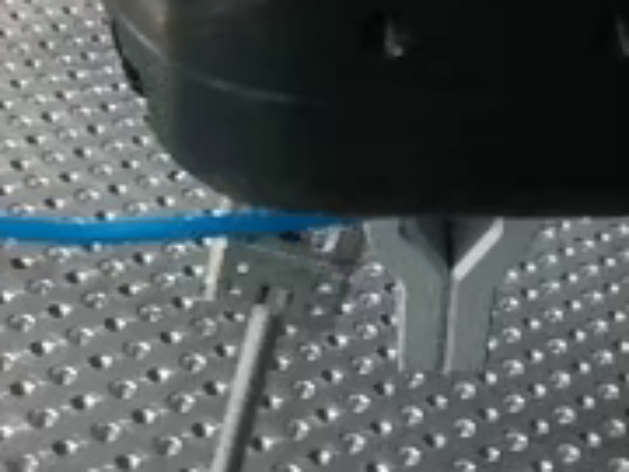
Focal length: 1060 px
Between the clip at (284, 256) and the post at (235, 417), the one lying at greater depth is the post.
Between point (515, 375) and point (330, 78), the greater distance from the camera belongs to point (515, 375).
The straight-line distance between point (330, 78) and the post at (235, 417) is 199mm.
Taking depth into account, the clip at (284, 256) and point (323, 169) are 144mm apart.
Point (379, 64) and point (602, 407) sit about 349mm from each other.
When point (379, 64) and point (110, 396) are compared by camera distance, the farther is point (110, 396).
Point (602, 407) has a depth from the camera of 405mm.
